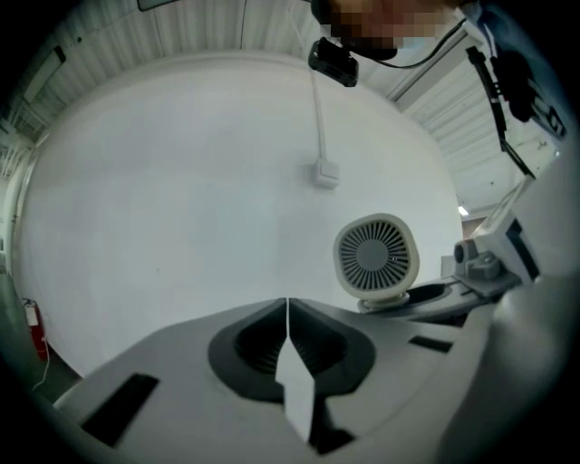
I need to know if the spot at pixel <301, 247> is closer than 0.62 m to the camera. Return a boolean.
true
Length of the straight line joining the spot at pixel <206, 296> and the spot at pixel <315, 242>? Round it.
0.36 m
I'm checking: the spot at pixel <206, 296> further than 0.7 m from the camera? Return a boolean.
false
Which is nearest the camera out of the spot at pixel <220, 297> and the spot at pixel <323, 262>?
the spot at pixel <220, 297>
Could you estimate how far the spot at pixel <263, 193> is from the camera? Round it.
0.41 m
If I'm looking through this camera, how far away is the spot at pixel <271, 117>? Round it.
0.45 m
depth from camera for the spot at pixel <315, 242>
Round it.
0.43 m
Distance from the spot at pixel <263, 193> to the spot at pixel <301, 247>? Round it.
0.20 m
